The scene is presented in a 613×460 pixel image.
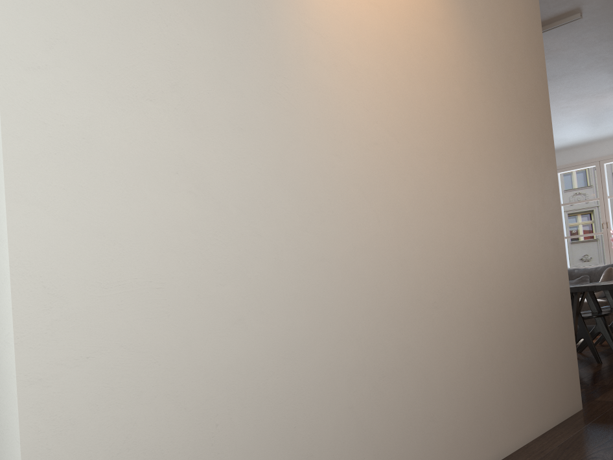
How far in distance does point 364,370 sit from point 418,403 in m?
0.35

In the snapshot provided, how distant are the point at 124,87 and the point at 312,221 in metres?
0.67

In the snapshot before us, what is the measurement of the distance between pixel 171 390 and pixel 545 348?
7.57ft

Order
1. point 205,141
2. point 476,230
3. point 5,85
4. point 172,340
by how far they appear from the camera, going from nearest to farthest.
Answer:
point 5,85 < point 172,340 < point 205,141 < point 476,230

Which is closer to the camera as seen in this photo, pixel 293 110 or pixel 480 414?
pixel 293 110

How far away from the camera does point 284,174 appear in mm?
1699

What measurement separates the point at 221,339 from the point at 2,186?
24.1 inches

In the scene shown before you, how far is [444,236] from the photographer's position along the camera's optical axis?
235 cm

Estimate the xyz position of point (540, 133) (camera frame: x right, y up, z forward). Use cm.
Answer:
(133, 54, 330)

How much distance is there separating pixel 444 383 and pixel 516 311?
0.77m

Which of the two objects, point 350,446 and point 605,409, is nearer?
point 350,446

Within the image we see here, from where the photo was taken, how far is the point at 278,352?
5.18 feet

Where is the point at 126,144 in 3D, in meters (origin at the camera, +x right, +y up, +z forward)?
(-0.41, 0.19, 1.33)

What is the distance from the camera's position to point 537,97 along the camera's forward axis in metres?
3.34

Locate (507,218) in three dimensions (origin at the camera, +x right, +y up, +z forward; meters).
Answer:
(0.99, 0.06, 2.83)

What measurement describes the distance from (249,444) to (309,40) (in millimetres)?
1240

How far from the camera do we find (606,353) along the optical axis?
214 inches

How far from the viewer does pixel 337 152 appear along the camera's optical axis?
1900 mm

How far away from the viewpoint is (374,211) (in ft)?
6.59

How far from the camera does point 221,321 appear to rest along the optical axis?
145cm

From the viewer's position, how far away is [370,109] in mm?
2074

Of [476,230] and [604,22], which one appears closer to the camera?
[476,230]

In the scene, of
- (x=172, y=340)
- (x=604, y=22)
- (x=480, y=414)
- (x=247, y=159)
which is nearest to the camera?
(x=172, y=340)
